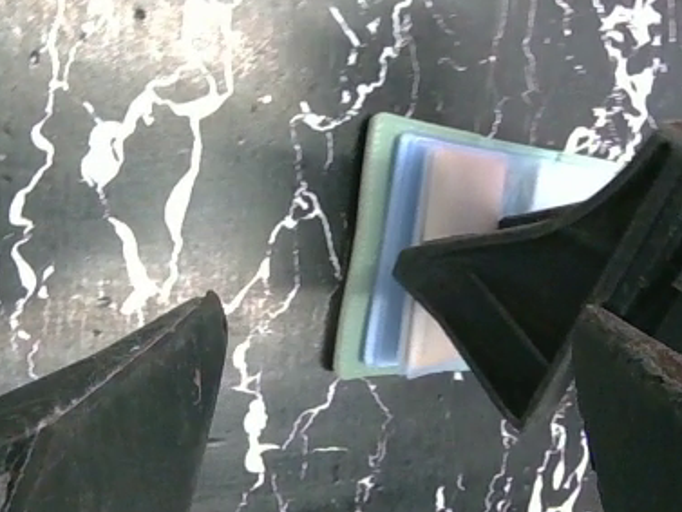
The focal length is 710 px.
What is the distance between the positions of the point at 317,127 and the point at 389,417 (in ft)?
0.414

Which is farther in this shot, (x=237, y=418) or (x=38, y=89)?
(x=237, y=418)

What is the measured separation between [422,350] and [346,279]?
45 millimetres

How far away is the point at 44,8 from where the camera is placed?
209mm

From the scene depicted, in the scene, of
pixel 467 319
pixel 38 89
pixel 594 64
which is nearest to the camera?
pixel 38 89

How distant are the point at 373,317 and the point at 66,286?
0.113m

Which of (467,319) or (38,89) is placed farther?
(467,319)

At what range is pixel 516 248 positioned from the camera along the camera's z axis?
0.719ft

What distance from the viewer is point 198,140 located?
24.0 cm

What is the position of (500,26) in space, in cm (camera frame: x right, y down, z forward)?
(6.8, -9.8, 29.5)

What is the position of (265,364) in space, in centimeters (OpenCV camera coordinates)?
(-2.8, 4.0, 26.8)

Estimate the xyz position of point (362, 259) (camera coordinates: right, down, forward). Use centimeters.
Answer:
(0.9, 0.1, 27.7)

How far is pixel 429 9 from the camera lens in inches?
10.85

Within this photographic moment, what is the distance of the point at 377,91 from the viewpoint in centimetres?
27.0

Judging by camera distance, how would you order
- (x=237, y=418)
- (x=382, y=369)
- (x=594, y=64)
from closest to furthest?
1. (x=237, y=418)
2. (x=382, y=369)
3. (x=594, y=64)

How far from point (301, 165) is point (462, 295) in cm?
7.5

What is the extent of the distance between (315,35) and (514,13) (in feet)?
0.323

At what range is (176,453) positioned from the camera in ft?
0.406

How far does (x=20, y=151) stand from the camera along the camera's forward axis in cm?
21.4

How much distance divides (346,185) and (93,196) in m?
0.091

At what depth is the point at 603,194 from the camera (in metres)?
0.190

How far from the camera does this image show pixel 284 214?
261mm

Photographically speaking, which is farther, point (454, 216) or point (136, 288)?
point (454, 216)
